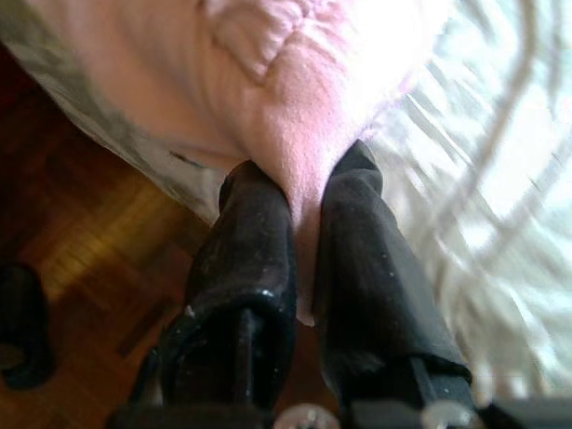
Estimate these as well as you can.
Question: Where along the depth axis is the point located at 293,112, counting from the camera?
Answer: Approx. 2.6 in

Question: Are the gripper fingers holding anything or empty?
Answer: They're closed on a pinched fold of pink fabric.

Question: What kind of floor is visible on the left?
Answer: Brown wooden parquet

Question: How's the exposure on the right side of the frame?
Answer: Bright, partly washed out

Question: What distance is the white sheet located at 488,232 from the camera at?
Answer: Approx. 11.0 in

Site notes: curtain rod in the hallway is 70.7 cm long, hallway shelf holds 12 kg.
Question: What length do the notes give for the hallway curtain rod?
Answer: The notes give the curtain rod's length as 70.7 cm.

